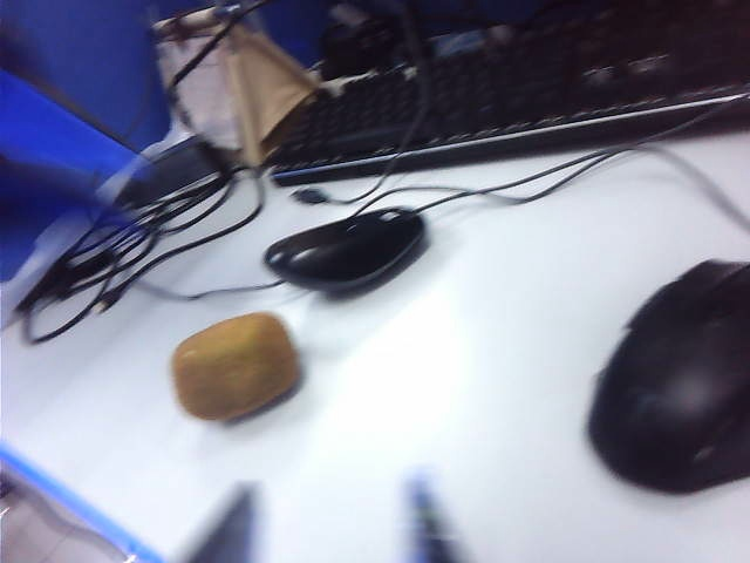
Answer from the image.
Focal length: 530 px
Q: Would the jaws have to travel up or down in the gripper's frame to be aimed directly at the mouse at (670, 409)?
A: down
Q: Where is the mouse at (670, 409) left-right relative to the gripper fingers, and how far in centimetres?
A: 11.2 centimeters right
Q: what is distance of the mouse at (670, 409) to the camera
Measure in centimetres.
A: 19.4 centimeters
